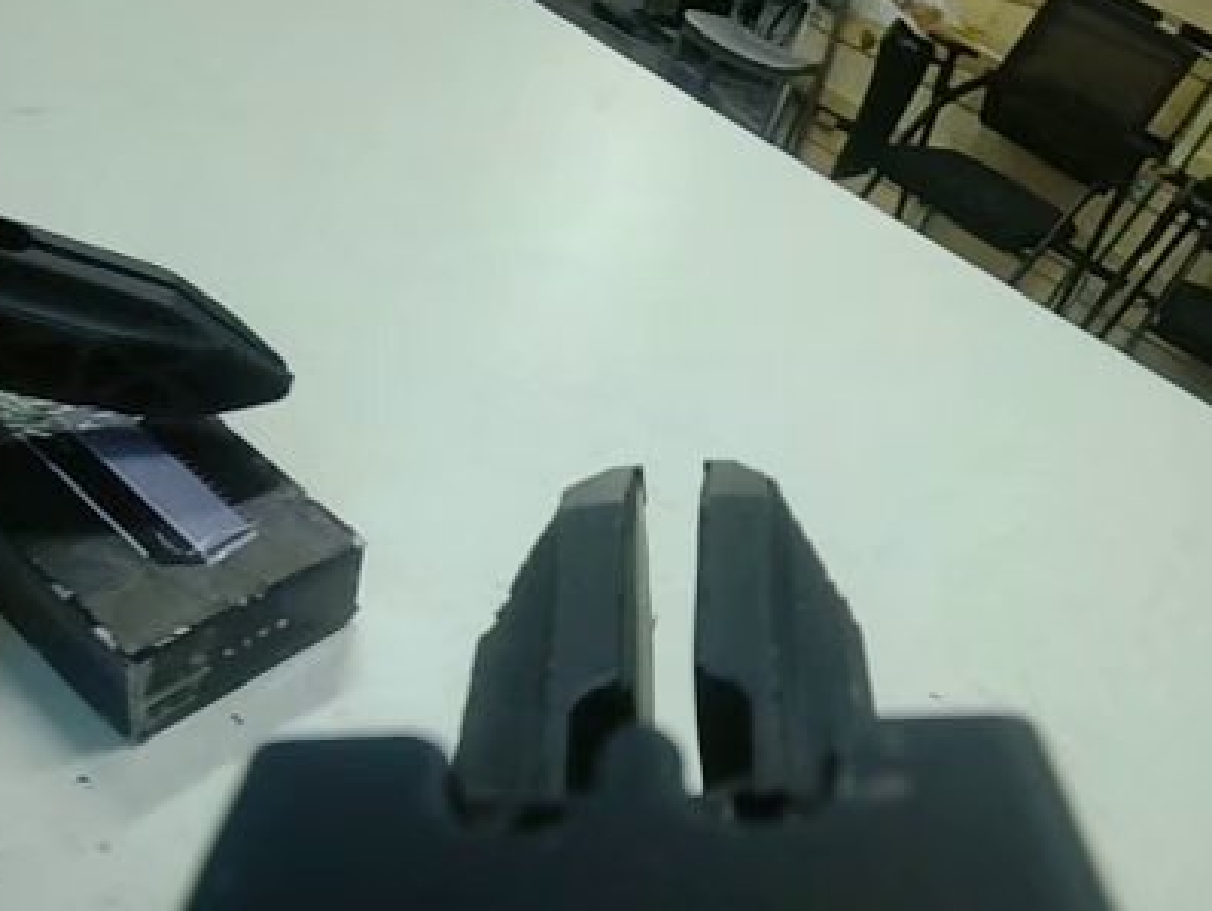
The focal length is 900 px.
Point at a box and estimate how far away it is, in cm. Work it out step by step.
Position in the image: (159, 562)
Opposite edges: (8, 616), (202, 422)
Size in pixels = sqrt((202 - 8)^2 + (616 - 422)^2) = 274 px
Physical size ≈ 5.8 cm
Distance from the camera = focal length * physical size / size in pixels = 900 * 5.8 / 274 = 19.1 cm
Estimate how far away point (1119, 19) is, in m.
2.26
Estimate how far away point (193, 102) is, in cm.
39.5
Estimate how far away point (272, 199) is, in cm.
35.5
